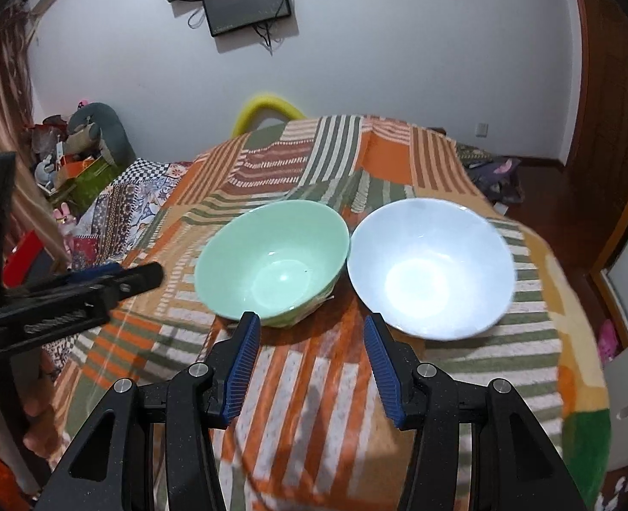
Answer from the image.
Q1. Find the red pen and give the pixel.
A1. I can't answer that: there isn't a red pen in the photo.

Q2. closer to camera: point (452, 76) or point (392, 212)? Tell me briefly.
A2. Should be point (392, 212).

Q3. Point to a white bowl.
A3. (430, 268)

Q4. Point to the green bowl, then give the depth in cm.
A4. (270, 258), 28 centimetres

Q5. I'd like to know which is nearer the camera: point (333, 100) or point (357, 427). Tell me briefly.
A5. That's point (357, 427).

